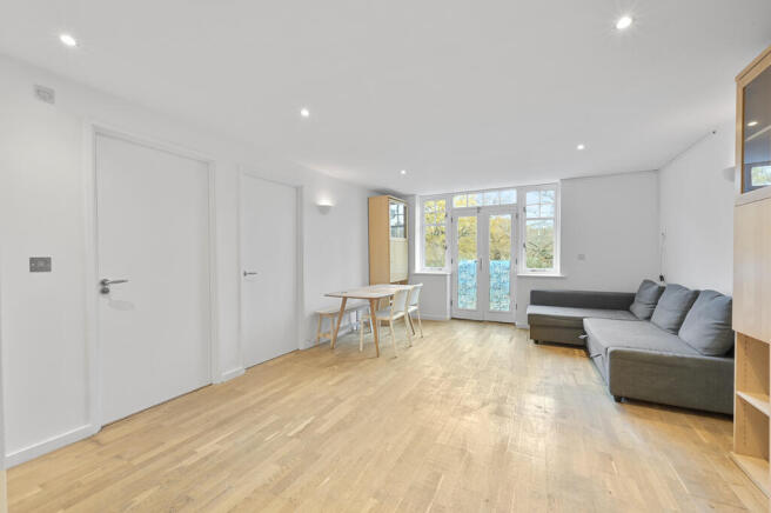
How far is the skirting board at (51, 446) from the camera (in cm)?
182.2
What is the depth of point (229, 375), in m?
2.844
